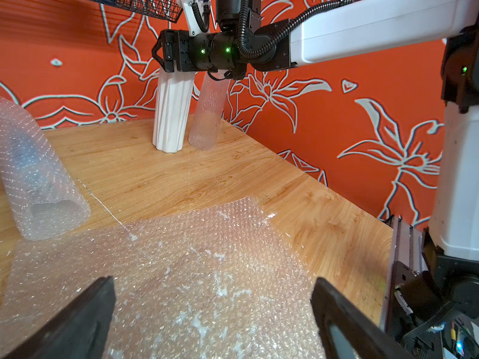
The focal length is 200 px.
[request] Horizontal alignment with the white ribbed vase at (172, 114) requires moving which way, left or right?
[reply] Left
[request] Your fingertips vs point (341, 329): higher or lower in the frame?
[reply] Higher
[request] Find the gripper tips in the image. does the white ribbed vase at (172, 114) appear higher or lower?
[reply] Higher
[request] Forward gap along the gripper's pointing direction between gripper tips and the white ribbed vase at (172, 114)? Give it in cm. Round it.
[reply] 43 cm
